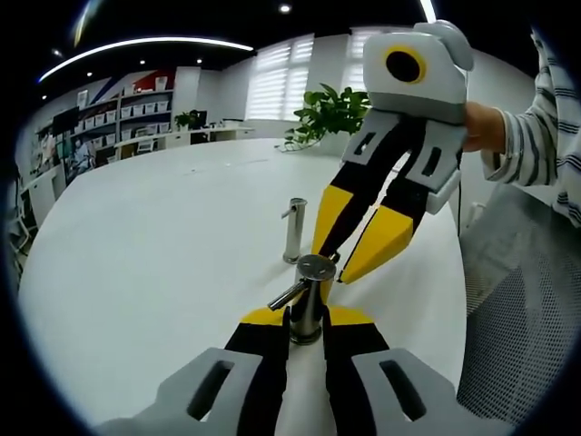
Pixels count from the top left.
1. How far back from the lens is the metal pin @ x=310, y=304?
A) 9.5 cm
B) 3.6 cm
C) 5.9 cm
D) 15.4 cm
A
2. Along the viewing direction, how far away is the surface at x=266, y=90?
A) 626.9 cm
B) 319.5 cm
B
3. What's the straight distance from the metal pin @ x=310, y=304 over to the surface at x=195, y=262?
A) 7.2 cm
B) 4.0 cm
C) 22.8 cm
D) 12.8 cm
D
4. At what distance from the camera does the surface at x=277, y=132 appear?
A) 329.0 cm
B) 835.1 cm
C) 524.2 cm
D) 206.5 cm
A
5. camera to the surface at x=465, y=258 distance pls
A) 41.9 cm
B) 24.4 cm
B
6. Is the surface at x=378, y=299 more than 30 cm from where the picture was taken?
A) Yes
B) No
B
